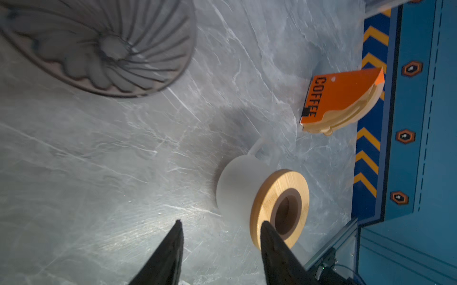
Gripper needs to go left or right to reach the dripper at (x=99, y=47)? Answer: left
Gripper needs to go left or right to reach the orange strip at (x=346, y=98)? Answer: right
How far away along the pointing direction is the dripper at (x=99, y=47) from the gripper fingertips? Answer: 12.1 cm
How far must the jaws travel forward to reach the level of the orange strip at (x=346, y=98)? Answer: 24.0 cm
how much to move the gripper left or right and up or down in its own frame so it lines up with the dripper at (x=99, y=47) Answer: left: 12.1 cm and up: 9.3 cm
